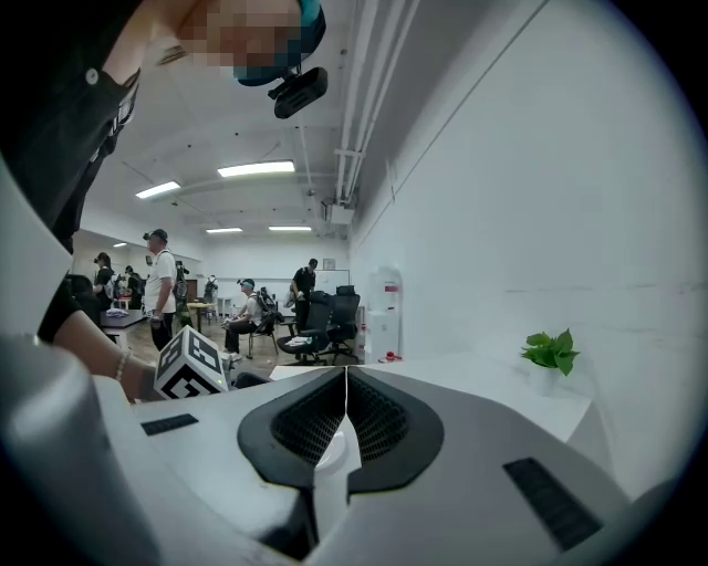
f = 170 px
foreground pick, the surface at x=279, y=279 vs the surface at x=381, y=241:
surface at x=381, y=241
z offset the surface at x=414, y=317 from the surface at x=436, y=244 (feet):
0.9
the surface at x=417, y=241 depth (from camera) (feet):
4.2
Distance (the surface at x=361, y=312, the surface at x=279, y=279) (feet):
8.7
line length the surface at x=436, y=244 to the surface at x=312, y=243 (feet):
13.3
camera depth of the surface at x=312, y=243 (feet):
15.1
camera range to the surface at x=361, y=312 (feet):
10.6
